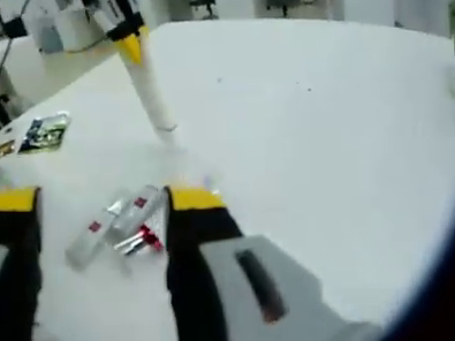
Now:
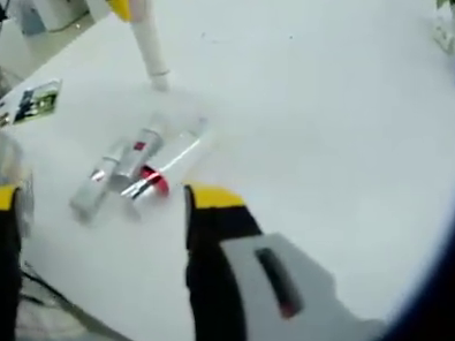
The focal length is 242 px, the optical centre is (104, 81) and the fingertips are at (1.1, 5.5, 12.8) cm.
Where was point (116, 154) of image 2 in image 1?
[116, 207]
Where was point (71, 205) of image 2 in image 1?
[67, 252]
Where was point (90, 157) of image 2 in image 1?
[90, 203]
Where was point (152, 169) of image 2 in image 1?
[150, 229]
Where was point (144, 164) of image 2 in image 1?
[143, 222]
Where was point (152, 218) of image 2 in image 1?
[145, 275]
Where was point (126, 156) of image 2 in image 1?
[125, 210]
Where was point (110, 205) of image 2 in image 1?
[104, 257]
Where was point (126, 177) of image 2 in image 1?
[123, 232]
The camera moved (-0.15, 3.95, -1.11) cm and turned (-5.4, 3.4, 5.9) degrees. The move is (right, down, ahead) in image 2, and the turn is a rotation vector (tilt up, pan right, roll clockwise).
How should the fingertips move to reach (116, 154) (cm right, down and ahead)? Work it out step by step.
In image 1: (116, 207)
Lens distortion: too large to triangulate
Depth ≈ 31.4 cm
Right of the camera ≈ 1.7 cm
Down from the camera ≈ 9.9 cm
From the fingertips = (right, down, depth) − fingertips = (1.7, 9.9, 31.4) − (1.1, 5.5, 12.8) = (0.6, 4.4, 18.6) cm
Would closing now pinch that exact spot? no
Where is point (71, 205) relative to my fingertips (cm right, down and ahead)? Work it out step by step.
In image 1: (67, 252)
Lens distortion: too large to triangulate
Depth ≈ 26.9 cm
Right of the camera ≈ -4.0 cm
Down from the camera ≈ 15.4 cm
From the fingertips = (right, down, depth) − fingertips = (-4.0, 15.4, 26.9) − (1.1, 5.5, 12.8) = (-5.1, 9.9, 14.1) cm
Would closing now pinch that exact spot? no
